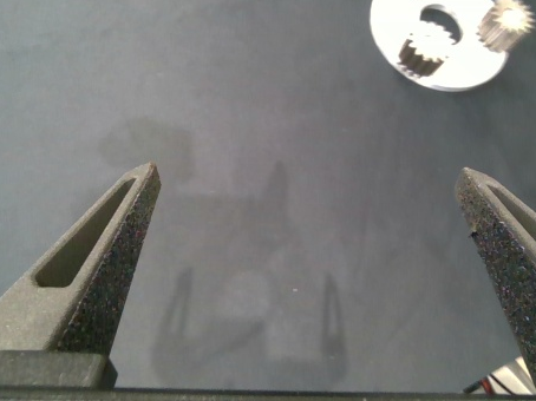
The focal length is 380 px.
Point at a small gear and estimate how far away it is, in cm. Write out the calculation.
Location: (508, 22)
Endpoints: (490, 9), (521, 39)
Apparent span = √((521 − 490)² + (39 − 9)²) = 43 px
Real span ≈ 3.4 cm
Distance = focal length × real span / apparent span = 380 × 3.4 / 43 = 30.0 cm
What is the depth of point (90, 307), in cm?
7.6
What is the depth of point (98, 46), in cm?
28.7
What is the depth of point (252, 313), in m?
0.248
